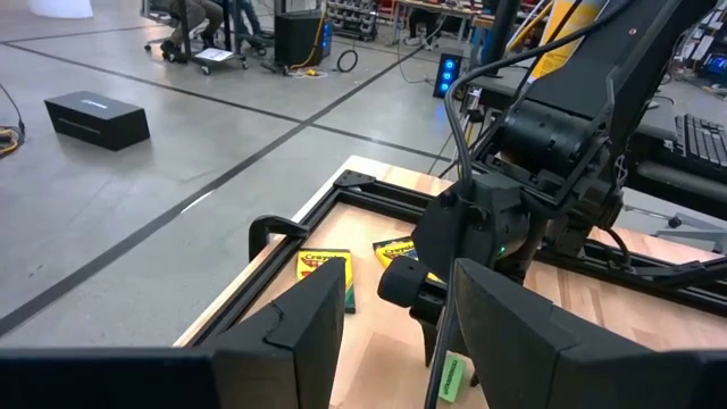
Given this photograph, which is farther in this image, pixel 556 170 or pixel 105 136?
pixel 105 136

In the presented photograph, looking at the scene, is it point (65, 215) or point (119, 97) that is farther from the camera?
point (119, 97)

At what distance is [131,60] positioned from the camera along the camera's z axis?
3769mm

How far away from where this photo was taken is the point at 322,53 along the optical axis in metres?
4.481

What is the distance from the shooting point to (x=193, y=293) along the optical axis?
4.881ft

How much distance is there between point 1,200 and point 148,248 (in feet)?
2.773

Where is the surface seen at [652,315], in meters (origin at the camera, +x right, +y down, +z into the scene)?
(0.386, 0.145, 0.491)

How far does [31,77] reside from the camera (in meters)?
3.073

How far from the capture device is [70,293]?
141.5cm

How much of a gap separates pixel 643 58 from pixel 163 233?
6.283 feet

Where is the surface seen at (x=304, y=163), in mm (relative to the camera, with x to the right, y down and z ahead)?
(-419, -304, 2499)

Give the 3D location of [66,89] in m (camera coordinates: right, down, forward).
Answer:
(-2.450, -0.969, 2.968)

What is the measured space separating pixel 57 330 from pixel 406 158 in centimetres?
217.0

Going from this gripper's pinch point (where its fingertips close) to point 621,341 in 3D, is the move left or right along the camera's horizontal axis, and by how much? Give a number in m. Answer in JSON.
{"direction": "right", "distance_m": 0.033}

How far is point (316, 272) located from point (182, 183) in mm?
2293

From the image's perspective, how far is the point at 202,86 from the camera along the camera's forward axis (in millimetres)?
3446

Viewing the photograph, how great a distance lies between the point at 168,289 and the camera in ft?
4.901

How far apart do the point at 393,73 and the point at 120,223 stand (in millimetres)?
3765

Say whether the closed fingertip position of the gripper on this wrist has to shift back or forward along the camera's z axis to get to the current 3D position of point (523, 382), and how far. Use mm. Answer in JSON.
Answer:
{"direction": "back", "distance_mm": 41}

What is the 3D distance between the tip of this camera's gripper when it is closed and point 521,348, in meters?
0.046

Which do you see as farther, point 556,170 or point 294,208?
point 294,208

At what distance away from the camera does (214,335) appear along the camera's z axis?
370 mm

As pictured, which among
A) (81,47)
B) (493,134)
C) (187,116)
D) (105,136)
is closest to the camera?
(493,134)

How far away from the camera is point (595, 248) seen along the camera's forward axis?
56.3 cm

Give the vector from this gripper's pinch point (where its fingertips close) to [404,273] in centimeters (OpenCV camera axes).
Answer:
(2.6, 4.3, 24.2)

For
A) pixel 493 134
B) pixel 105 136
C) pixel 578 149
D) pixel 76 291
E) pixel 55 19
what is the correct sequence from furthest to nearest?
pixel 55 19 > pixel 105 136 > pixel 76 291 > pixel 493 134 > pixel 578 149

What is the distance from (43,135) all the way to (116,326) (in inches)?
71.15
